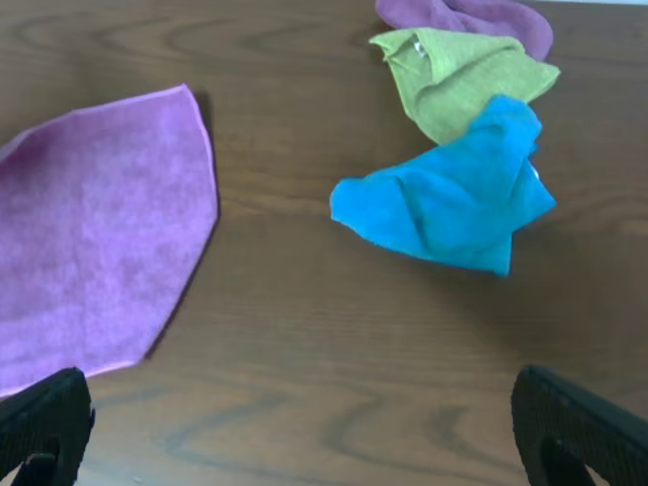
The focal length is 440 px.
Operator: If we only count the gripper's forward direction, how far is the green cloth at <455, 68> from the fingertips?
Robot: 15.6 in
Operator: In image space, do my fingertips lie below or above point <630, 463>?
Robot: above
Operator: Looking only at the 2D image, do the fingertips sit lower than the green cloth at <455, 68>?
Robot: yes
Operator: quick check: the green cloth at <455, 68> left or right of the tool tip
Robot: right
